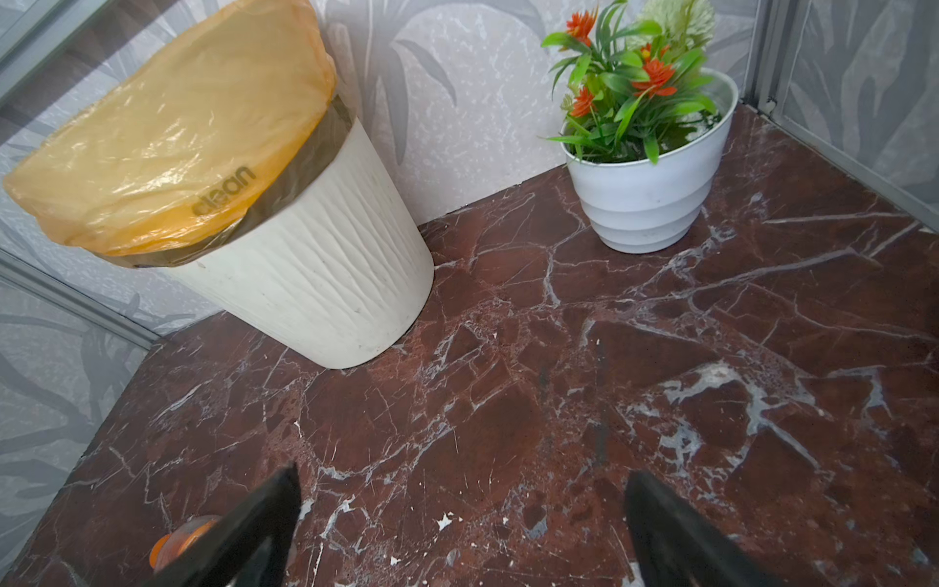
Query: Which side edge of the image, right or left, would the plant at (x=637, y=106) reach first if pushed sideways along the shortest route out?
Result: right
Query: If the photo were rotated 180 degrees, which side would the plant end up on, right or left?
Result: left
